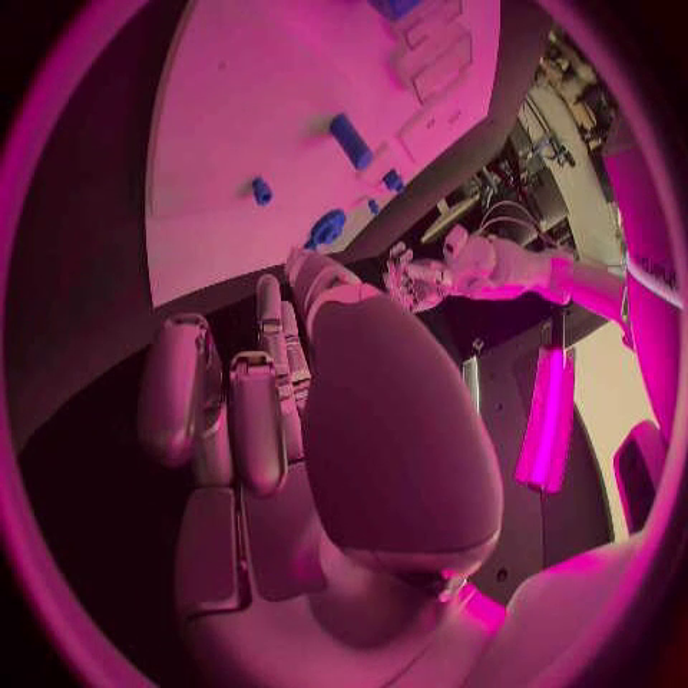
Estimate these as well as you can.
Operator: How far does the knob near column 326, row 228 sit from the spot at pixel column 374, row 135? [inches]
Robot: 5.2 inches
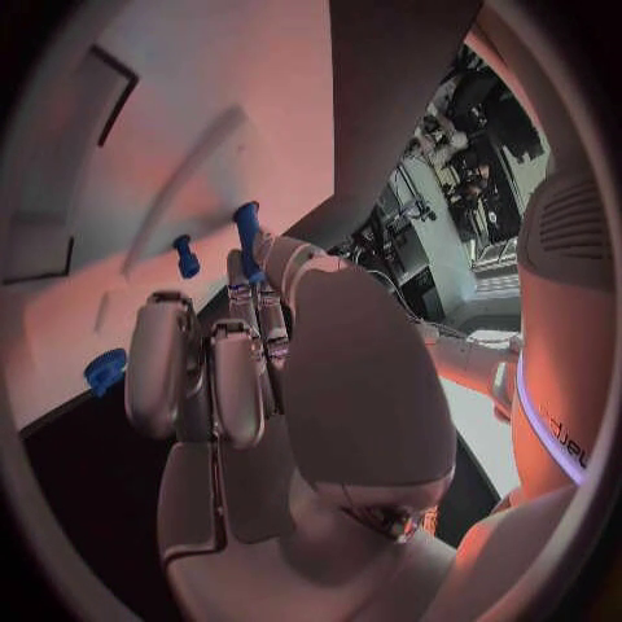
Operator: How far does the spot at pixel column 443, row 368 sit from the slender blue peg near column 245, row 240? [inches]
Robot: 18.8 inches
